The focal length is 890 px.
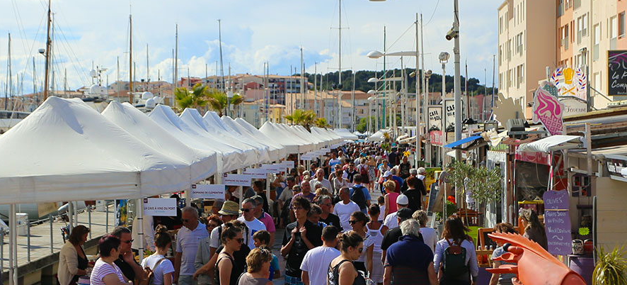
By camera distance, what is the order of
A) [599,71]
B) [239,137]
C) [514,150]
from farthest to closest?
[599,71], [239,137], [514,150]

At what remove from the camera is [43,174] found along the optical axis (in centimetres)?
965

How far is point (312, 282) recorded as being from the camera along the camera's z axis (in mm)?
8603

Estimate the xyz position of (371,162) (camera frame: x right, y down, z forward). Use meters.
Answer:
(2.41, 0.85, 37.64)

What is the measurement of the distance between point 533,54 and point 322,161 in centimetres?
1893

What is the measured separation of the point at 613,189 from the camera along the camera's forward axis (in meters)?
11.9

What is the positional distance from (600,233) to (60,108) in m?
7.26

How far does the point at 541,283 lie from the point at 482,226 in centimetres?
1557

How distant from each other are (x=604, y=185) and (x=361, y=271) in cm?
488

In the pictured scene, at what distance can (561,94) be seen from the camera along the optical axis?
22.4 m

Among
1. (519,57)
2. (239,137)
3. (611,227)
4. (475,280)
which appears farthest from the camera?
(519,57)

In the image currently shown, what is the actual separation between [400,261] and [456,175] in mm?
12566

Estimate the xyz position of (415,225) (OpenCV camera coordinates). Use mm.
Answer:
(955, 787, 8473)

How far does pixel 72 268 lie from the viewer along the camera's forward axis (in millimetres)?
9570

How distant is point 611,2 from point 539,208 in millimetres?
30857

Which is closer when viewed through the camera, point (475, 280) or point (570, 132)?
point (475, 280)

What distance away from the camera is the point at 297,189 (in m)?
21.9

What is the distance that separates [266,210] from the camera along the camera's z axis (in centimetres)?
1950

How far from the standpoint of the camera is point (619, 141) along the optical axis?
42.2 ft

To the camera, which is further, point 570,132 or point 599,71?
point 599,71

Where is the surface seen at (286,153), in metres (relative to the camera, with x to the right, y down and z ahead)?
(-0.81, 0.33, 26.29)

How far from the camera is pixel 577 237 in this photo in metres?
14.0

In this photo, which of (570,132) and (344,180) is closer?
(570,132)
